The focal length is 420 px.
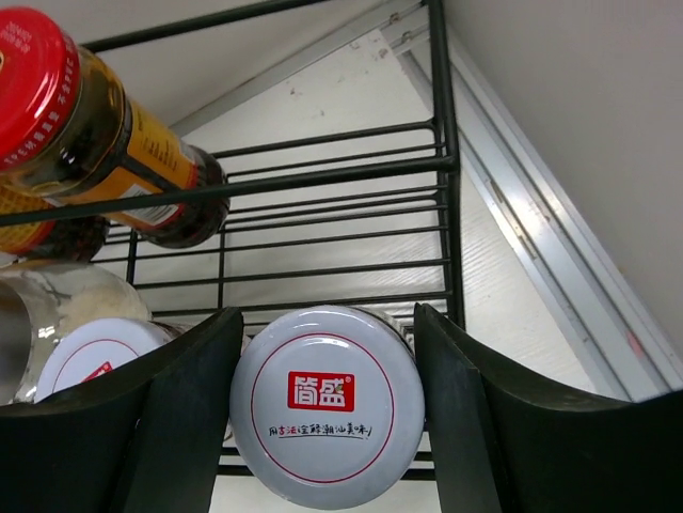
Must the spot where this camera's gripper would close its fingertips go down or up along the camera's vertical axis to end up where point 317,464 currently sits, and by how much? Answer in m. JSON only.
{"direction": "down", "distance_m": 0.036}

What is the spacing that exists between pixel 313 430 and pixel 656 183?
30.6 cm

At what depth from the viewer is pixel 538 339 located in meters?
0.34

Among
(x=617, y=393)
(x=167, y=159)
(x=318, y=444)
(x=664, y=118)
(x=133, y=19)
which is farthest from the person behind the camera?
(x=133, y=19)

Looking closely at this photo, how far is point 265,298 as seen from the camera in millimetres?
405

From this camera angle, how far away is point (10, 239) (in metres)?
0.23

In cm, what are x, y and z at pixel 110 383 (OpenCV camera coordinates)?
(-4.5, 2.4, 8.1)

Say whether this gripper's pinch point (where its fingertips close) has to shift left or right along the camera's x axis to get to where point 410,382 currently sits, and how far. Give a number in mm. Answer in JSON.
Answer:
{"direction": "right", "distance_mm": 23}

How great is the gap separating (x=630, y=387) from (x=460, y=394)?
1.015ft

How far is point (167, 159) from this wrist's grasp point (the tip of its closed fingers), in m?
0.12

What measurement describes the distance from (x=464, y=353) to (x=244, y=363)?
0.204ft

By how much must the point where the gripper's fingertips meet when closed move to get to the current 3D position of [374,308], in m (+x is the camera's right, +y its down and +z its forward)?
(0.032, 0.024, 0.229)

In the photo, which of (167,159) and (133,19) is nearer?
(167,159)

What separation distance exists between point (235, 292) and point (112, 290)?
18.9 centimetres

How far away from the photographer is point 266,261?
41.4 centimetres

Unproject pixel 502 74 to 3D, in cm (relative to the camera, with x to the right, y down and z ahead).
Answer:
(15.5, -18.0, 40.8)

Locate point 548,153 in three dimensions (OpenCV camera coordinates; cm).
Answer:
(19.0, -9.9, 39.0)

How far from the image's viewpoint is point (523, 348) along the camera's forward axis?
344 mm

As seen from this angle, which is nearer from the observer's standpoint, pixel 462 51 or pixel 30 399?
pixel 30 399

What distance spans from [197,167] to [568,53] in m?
0.29

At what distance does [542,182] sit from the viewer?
383 mm

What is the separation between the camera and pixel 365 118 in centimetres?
42.8

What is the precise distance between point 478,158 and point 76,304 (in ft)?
1.13

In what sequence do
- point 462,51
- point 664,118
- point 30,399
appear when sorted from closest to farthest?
1. point 30,399
2. point 664,118
3. point 462,51

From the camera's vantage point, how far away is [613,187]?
33.7cm

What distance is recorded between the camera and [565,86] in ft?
1.12

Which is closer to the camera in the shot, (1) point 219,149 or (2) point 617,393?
(2) point 617,393
